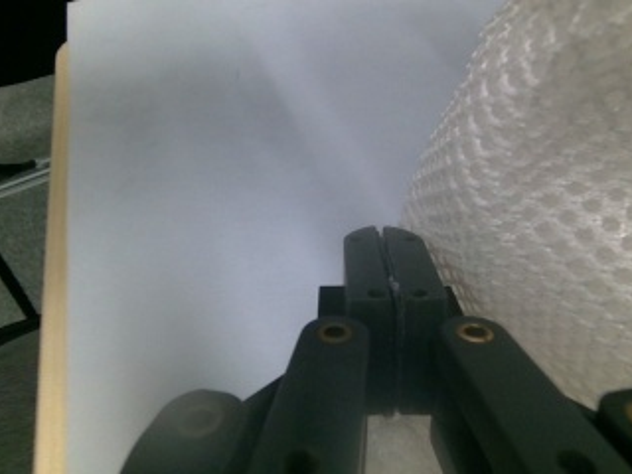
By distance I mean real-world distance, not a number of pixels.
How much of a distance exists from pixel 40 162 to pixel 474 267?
1491mm

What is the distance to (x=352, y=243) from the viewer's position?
0.336 feet

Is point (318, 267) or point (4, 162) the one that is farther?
point (4, 162)

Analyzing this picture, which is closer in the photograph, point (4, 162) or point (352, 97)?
point (352, 97)

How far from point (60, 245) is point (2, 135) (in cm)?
148.7

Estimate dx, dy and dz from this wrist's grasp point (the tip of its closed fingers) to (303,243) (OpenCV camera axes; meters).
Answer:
(-0.021, -0.003, 0.084)

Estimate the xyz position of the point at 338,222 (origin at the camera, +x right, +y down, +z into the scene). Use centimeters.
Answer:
(1.1, -0.7, 19.8)

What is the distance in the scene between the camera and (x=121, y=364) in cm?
18.3

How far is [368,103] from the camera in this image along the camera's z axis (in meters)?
0.233

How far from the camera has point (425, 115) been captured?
22.1 centimetres

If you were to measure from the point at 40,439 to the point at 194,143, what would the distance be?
0.502 ft

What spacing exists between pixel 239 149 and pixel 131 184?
0.198 ft

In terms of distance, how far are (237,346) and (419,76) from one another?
0.567 ft

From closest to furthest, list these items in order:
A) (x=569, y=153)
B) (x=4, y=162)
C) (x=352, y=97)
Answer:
(x=569, y=153)
(x=352, y=97)
(x=4, y=162)

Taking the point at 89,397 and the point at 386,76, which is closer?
the point at 89,397

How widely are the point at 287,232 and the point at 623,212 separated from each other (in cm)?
14.4

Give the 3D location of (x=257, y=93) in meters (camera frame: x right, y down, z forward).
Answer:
(-0.033, -0.084, 0.252)

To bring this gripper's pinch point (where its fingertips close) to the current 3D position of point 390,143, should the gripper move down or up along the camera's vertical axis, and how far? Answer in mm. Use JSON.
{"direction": "up", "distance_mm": 54}

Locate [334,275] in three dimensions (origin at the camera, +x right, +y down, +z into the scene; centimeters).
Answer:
(0.8, 1.6, 18.4)

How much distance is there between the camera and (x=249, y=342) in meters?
0.177

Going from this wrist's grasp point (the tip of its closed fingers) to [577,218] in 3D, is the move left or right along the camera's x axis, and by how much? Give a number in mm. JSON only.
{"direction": "right", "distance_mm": 33}

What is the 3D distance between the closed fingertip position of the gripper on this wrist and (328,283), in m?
0.073

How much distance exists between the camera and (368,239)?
10.4 cm

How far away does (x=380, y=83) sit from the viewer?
9.40 inches

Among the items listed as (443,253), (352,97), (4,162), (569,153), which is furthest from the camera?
(4,162)

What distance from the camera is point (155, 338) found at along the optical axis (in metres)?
0.186

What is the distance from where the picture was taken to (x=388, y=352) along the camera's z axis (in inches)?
3.13
